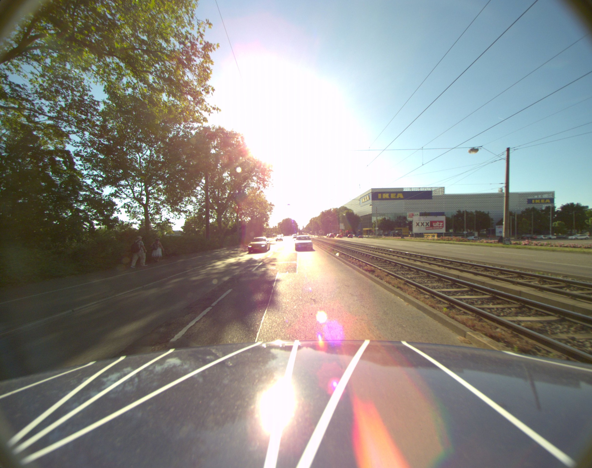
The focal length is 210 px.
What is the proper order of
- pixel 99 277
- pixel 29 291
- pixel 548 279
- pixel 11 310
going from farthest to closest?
1. pixel 99 277
2. pixel 548 279
3. pixel 29 291
4. pixel 11 310

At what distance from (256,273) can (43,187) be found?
9.82 metres

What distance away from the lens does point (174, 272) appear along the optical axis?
1007 cm

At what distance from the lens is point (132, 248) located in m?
10.7

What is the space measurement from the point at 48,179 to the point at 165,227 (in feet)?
23.1

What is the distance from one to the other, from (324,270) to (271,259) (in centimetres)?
582

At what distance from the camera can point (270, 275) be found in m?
8.56

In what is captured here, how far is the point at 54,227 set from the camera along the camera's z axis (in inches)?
354

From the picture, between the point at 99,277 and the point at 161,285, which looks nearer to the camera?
the point at 161,285

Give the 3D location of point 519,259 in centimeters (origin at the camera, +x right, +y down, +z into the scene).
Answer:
(1352, 141, 1264)

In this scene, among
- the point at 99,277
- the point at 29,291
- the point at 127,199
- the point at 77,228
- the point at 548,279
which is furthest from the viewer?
the point at 127,199

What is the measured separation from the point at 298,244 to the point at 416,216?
44373mm

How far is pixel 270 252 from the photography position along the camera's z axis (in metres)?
20.2

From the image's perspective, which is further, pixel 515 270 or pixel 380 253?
pixel 380 253

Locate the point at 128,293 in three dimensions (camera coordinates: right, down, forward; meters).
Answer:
(-5.33, 1.79, 6.56)

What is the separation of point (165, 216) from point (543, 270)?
2256 centimetres

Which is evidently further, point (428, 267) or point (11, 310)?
point (428, 267)

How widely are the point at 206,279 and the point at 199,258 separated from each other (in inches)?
325

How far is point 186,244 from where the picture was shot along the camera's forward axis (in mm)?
18003

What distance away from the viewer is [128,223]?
1491cm

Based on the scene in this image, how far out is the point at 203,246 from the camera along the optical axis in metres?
21.1

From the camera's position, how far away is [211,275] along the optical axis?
927cm

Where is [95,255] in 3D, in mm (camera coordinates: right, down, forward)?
(-9437, 881, 9730)
